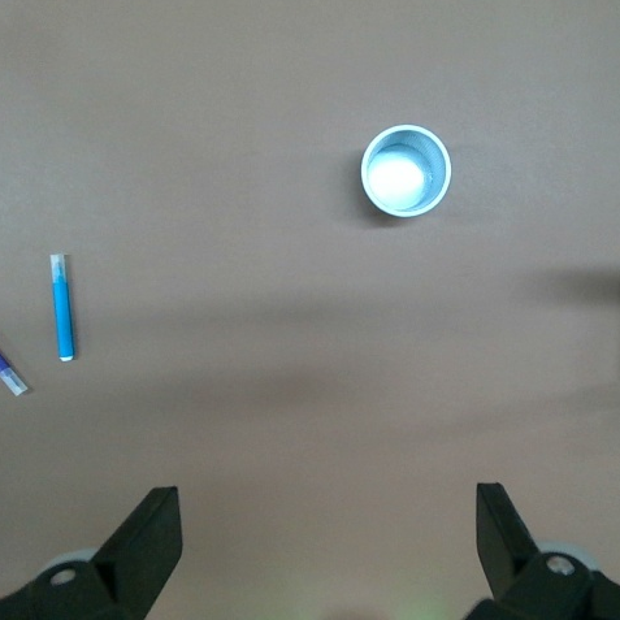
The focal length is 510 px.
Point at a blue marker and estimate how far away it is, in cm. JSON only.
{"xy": [56, 259], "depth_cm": 60.8}
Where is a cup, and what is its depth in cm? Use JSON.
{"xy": [406, 164], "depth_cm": 58.9}
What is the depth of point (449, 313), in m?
0.623
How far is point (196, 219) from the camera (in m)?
0.604
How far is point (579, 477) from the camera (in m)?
0.657
